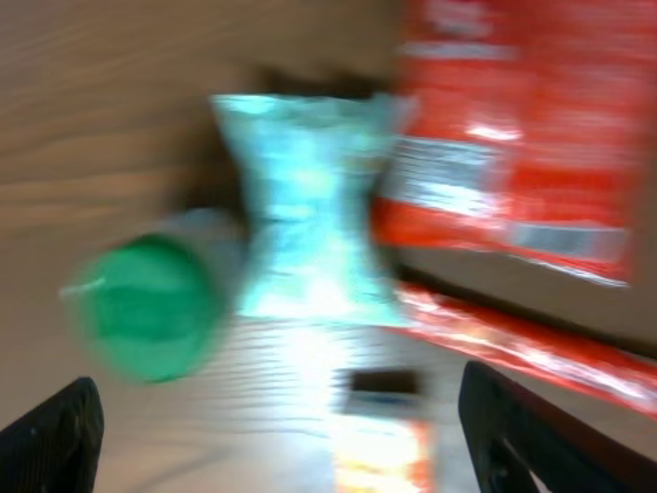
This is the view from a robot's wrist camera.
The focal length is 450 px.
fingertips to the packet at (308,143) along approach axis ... 13 cm
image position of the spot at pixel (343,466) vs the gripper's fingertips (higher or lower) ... lower
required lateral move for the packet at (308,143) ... right
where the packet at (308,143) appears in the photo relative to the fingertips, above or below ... above
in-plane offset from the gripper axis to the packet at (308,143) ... 2 cm right; 3 cm up
